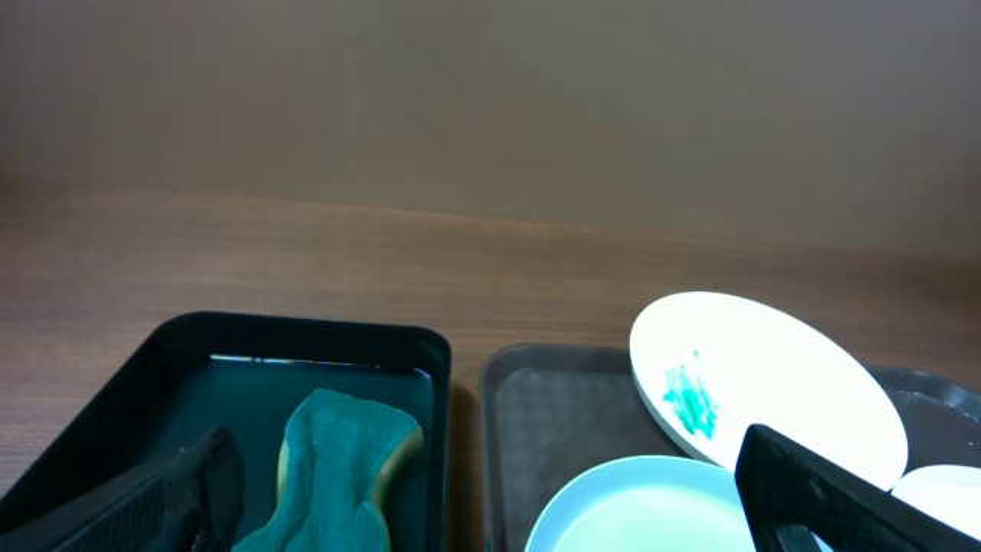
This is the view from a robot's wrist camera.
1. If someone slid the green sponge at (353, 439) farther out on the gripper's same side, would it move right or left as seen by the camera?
left
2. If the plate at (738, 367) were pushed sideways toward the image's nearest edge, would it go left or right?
right
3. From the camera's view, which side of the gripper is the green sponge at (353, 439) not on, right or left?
right
